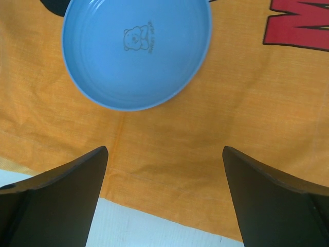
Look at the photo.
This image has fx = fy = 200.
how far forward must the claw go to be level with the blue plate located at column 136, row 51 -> 16.9 centimeters
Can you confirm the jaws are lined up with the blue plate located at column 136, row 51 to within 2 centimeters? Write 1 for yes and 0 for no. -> 0
